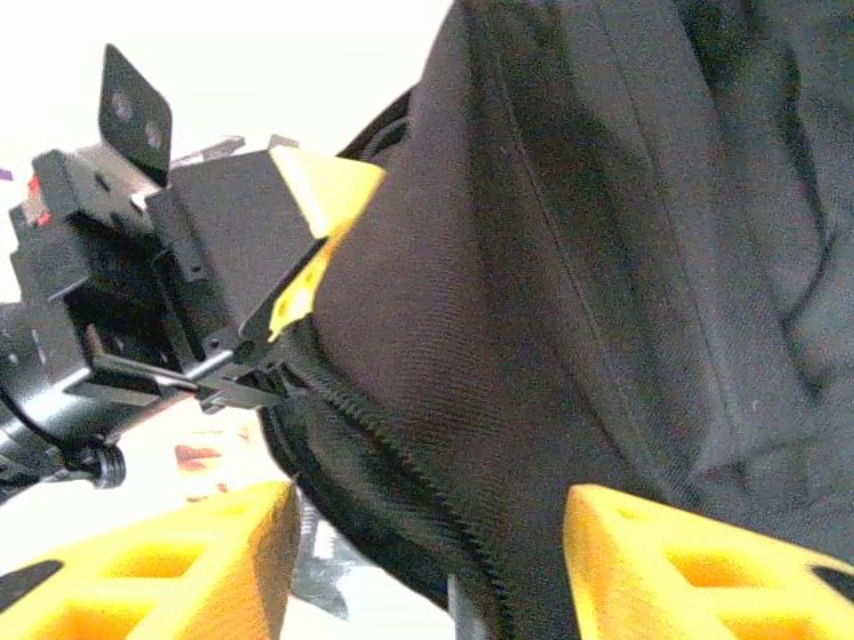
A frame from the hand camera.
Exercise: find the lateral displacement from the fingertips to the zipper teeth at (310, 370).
2.7 centimeters to the left.
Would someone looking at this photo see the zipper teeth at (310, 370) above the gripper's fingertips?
Yes.
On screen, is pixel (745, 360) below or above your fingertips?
Above.
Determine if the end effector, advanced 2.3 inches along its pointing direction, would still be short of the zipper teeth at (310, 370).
No.
